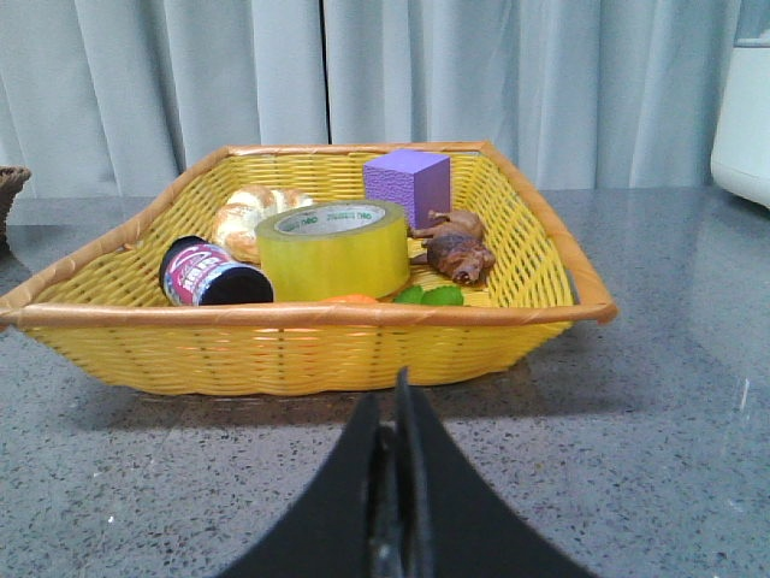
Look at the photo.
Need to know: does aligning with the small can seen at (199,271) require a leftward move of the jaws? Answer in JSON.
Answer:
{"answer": true}
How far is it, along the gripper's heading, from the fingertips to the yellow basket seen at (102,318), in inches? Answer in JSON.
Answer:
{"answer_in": 5.5}
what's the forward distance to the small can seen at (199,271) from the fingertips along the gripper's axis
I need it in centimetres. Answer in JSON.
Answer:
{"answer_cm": 23.8}
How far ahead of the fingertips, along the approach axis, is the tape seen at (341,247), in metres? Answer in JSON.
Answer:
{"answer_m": 0.273}
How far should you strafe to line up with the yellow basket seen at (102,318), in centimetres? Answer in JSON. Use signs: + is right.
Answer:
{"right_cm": -12.6}
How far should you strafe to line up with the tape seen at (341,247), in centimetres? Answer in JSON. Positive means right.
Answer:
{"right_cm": -3.2}
